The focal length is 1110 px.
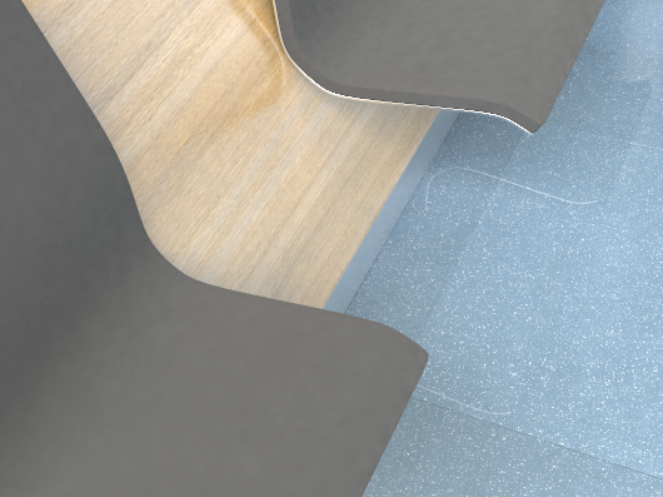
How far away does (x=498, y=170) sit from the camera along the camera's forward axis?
2.21 m

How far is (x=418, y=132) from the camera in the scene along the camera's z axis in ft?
7.23

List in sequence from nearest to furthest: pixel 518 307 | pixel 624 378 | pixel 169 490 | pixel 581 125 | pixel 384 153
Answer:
pixel 169 490 < pixel 624 378 < pixel 518 307 < pixel 384 153 < pixel 581 125

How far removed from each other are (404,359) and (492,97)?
0.52 meters

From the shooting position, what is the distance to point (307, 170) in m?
1.88

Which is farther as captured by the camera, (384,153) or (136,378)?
(384,153)

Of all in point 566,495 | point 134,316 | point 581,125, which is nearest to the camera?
point 134,316

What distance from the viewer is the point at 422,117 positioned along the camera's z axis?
2217 millimetres

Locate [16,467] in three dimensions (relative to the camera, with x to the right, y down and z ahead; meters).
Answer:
(-0.37, 0.26, 1.30)

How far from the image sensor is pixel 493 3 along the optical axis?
191 centimetres

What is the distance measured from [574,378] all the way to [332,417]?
66 cm

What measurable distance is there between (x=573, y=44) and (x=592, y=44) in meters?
0.68

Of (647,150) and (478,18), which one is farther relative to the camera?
(647,150)

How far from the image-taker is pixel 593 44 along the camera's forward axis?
2.48m

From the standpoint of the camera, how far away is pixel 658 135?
225 cm

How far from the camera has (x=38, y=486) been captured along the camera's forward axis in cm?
131

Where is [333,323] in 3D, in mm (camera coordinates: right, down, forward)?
(2, 96, 1427)

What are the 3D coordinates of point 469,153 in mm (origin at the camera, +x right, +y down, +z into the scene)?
(277, -192, 2252)

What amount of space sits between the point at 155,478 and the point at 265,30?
80 centimetres

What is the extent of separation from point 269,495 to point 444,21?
96 centimetres

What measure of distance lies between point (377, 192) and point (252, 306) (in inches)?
25.6

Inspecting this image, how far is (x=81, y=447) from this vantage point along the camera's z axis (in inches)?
52.9
